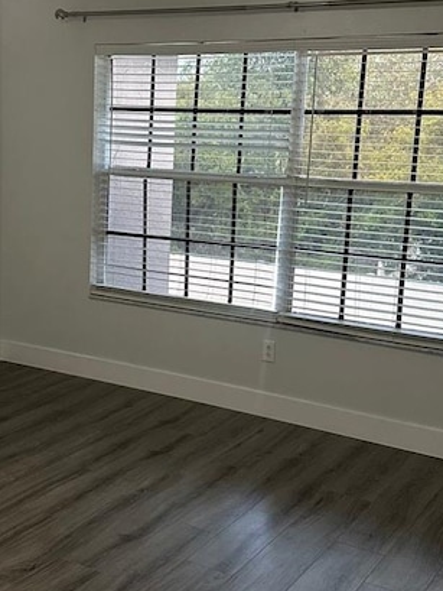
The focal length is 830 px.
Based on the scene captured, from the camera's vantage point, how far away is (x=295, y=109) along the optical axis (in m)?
4.32

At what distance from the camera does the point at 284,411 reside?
178 inches

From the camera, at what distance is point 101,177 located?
4.96m

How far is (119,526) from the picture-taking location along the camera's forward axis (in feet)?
10.5

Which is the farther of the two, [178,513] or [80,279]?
[80,279]

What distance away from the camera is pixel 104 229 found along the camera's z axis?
16.4 ft

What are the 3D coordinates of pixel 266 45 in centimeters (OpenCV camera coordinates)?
(23, -130, 433)

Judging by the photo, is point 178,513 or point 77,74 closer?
point 178,513

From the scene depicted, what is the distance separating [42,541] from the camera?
303cm

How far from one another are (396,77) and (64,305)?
241cm

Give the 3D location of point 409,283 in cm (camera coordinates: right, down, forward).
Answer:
(91, -6, 415)

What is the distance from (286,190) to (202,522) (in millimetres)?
1884

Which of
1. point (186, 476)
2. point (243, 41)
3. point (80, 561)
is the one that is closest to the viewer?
point (80, 561)

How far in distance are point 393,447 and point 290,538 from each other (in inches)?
47.3

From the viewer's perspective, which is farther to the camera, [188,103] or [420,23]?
[188,103]

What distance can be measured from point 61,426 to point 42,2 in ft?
8.38

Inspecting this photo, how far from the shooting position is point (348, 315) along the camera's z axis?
4334 mm

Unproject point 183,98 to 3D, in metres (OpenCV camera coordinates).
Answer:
(-0.21, -1.10, 4.65)

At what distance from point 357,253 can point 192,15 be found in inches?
62.3

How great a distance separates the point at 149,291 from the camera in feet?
16.1

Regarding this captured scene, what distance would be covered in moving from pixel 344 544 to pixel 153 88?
2.75 meters

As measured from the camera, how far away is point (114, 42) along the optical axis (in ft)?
15.6

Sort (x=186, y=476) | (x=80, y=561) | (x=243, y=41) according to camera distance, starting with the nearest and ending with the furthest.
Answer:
(x=80, y=561)
(x=186, y=476)
(x=243, y=41)
